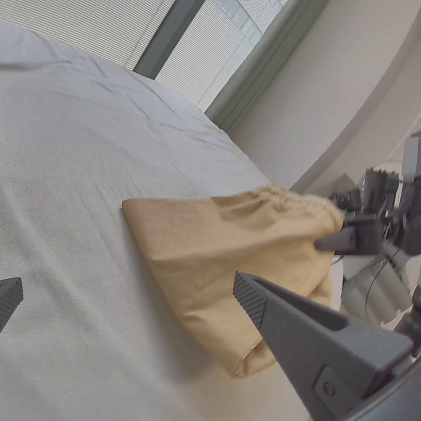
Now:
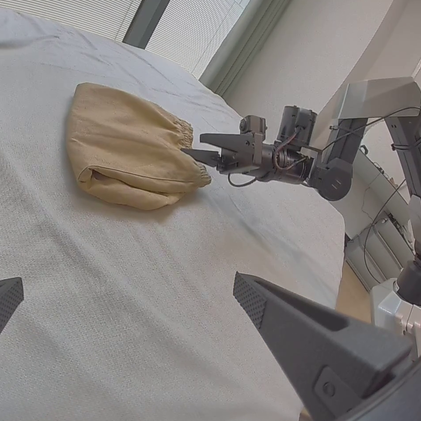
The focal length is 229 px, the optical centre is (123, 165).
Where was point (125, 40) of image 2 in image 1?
[136, 69]
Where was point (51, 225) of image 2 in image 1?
[45, 273]
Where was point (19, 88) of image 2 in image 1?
[25, 116]
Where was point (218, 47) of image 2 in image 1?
[226, 82]
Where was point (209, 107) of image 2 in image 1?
[215, 144]
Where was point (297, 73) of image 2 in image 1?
[302, 112]
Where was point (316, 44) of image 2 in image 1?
[324, 84]
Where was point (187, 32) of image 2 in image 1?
[198, 65]
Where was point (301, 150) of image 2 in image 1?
moved
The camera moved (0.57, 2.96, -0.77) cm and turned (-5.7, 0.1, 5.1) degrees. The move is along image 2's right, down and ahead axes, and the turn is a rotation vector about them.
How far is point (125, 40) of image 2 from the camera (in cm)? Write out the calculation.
Match in image 1: (136, 69)
Lens distortion: too large to triangulate
Estimated depth ≈ 140.8 cm
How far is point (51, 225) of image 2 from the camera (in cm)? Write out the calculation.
Match in image 1: (45, 273)
Lens distortion: too large to triangulate
Estimated depth ≈ 22.3 cm
